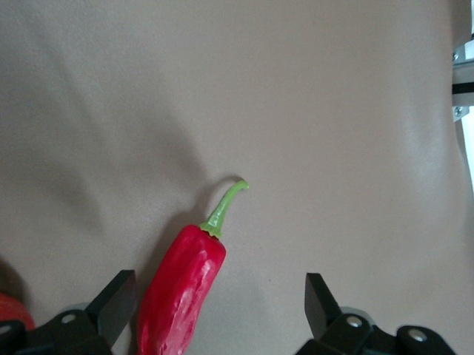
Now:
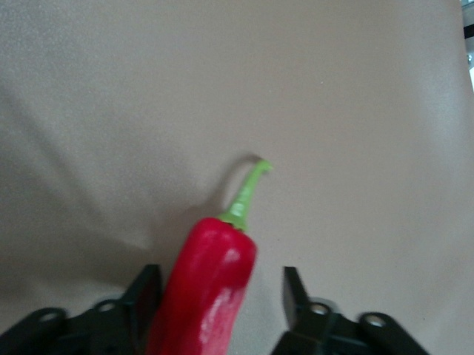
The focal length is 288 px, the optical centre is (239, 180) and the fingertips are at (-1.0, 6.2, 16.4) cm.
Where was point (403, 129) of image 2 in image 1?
[383, 168]
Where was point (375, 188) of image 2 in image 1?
[352, 215]
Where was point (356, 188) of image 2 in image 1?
[334, 213]
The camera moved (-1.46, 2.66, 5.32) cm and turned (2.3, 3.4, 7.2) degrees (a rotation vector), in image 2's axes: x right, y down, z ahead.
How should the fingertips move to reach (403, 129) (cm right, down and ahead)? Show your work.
Same point in image 1: (383, 168)
Lens distortion: small
With the camera's turn undone = (383, 168) rotated by (-2.3, -3.4, -7.2) degrees = (360, 163)
Disparity in x = 360 - 403 = -43 px
Pixels from centre = 360 - 239 = 121 px
Depth = (focal length × move right - pixels from centre × move ahead) / disparity = (288 × (-1.46) - 121 × 5.32) / (-43) = (-420.48 - 643.72) / (-43) = -1064.2 / (-43) = 24.7 cm
Right of the camera = (x - centre x) × depth / focal length = (403 - 239) × 24.7 / 288 = 14.1 cm
Down from the camera = (y - centre y) × depth / focal length = (129 - 180) × 24.7 / 288 = -4.4 cm
From the fingertips = (right, down, depth) - fingertips = (14.1, -4.4, 24.7) - (-1.0, 6.2, 16.4) = (15.1, -10.6, 8.3) cm
Between the fingers? no
